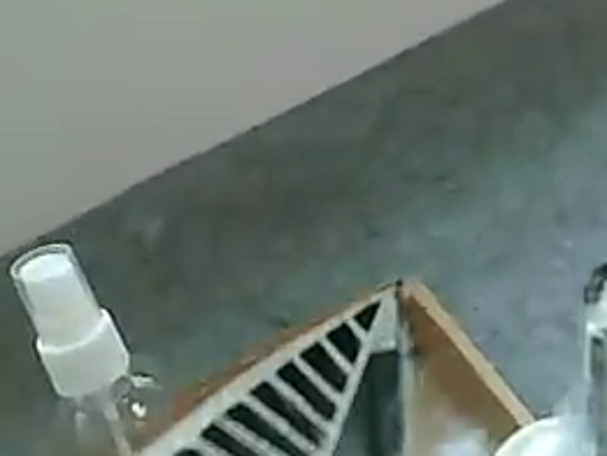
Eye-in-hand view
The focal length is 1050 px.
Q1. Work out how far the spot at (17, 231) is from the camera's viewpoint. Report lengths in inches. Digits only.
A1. 20.4

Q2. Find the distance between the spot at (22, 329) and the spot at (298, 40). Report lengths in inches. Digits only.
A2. 7.4

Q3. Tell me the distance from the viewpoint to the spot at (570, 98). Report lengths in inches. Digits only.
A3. 20.1

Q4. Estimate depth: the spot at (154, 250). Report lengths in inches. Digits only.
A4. 19.8

